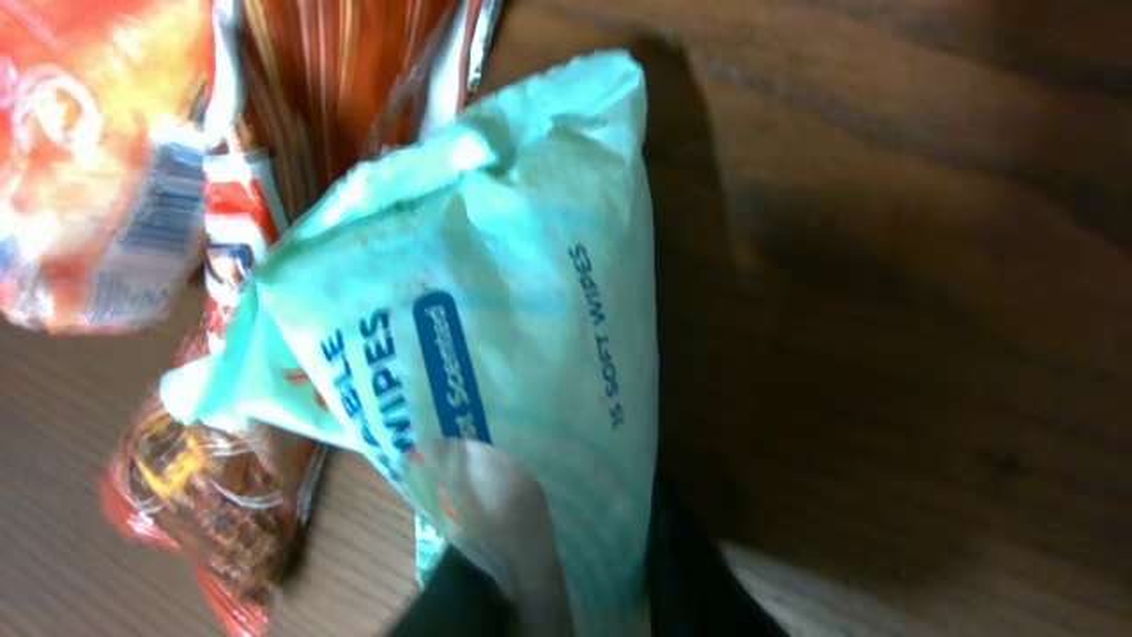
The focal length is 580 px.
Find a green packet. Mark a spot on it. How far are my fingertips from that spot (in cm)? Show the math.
Where the fingertips would meet: pixel (559, 527), depth: about 9.5 cm
Green packet: pixel (450, 298), depth: about 6.3 cm
Ahead = object depth - fingertip depth = 6.3 - 9.5 = -3.2 cm
Right of the fingertips: about -1.2 cm
Down from the fingertips: about -3.7 cm
Distance = sqrt(ahead^2 + right^2 + down^2) = sqrt((-3.2)^2 + (-1.2)^2 + (-3.7)^2) = 5.0 cm
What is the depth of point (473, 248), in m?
0.06
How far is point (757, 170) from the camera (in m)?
0.09
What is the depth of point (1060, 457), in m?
0.08
